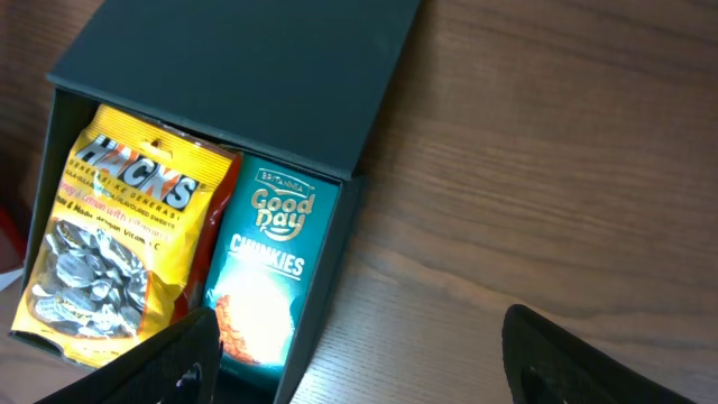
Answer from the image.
How long is the yellow bag please? No need to be exact. -> 7 inches
For a 2 inches opening, is the yellow bag narrow enough? Yes or no? -> no
